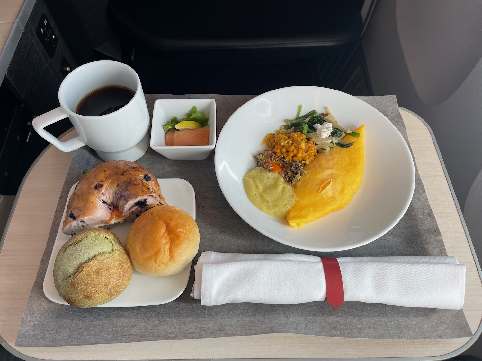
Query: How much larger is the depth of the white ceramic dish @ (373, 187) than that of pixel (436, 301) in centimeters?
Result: 6.6 cm
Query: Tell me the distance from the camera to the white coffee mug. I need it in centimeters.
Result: 39.2 cm
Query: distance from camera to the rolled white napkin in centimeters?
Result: 36.9 cm
